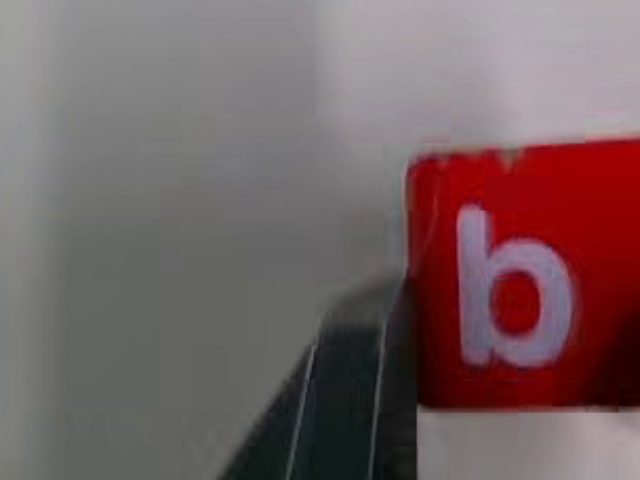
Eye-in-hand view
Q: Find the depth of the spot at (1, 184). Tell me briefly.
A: The depth is 169 millimetres.
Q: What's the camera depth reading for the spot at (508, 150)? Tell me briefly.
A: 95 millimetres from the camera.
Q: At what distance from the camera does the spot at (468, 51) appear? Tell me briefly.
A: About 160 millimetres.
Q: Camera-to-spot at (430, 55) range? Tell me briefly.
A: The spot at (430, 55) sits about 161 millimetres away.
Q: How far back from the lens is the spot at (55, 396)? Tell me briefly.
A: Depth: 152 millimetres.
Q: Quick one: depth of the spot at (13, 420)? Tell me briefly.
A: The spot at (13, 420) sits about 152 millimetres away.
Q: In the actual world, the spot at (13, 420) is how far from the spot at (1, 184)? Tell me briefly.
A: Estimated: 46 millimetres.
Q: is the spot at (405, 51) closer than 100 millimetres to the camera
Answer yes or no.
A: No
